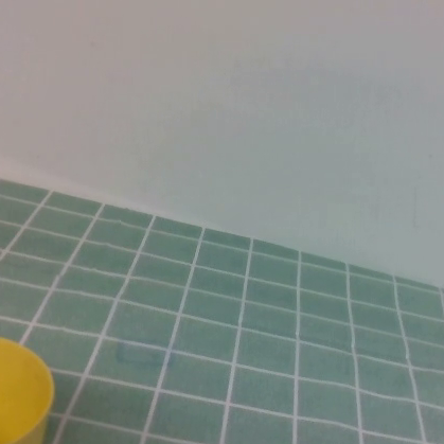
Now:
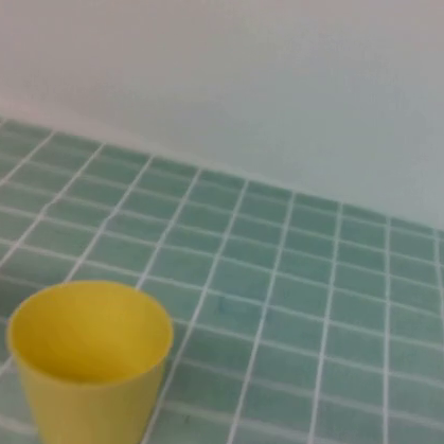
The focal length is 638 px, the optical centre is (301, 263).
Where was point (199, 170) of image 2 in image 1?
[102, 206]
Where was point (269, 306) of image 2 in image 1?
[172, 352]
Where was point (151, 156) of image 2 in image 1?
[49, 192]
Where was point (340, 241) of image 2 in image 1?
[250, 278]
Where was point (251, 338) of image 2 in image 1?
[151, 388]
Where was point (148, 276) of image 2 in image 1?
[37, 324]
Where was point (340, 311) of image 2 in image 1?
[248, 353]
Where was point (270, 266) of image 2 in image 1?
[175, 308]
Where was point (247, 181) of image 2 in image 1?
[154, 218]
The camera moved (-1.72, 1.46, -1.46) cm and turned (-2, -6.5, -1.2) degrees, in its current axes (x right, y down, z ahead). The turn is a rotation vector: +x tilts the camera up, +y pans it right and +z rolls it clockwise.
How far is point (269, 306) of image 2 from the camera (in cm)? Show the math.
Same point in image 1: (172, 352)
Lens distortion: small
Corrected for the turn = (172, 352) rotated by (2, 6.5, 1.2) degrees = (245, 326)
Parallax in x = 245 - 269 = -24 px
Pixels from centre = 245 - 301 = -56 px
Depth = (focal length * move right - pixels from centre * move ahead) / parallax = (638 * (-1.72) - (-56) * (-1.46)) / (-24) = (-1097.36 - 81.76) / (-24) = -1179.12 / (-24) = 49.1 cm
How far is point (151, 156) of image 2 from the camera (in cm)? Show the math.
Same point in image 1: (49, 192)
Lens distortion: small
Corrected for the turn = (49, 192) rotated by (2, 6.5, 1.2) degrees = (130, 168)
Parallax in x = 130 - 151 = -21 px
Pixels from centre = 130 - 301 = -171 px
Depth = (focal length * move right - pixels from centre * move ahead) / parallax = (638 * (-1.72) - (-171) * (-1.46)) / (-21) = (-1097.36 - 249.66) / (-21) = -1347.02 / (-21) = 64.1 cm
